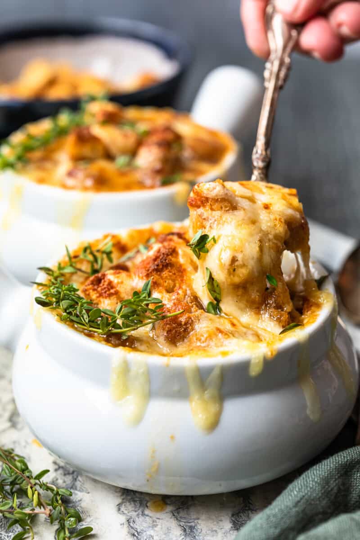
| pixel [180, 337] camera distance (centimeters) | 37.6 |
| dist the bowl rim located at [187, 359] to the french onion soup located at [195, 277] (centimeters) | 4.3 |
| pixel [63, 338] observed depth (centimeters) | 37.4 |
| viewer distance to the french onion soup located at [195, 277] (centimeters) | 39.5 |
| measured distance the cheese drip located at [205, 397] to the thyme sprig located at [100, 316] (centimeters) | 4.6 |
| the thyme sprig located at [100, 316] depth (from camera) (centimeters) | 37.5 |
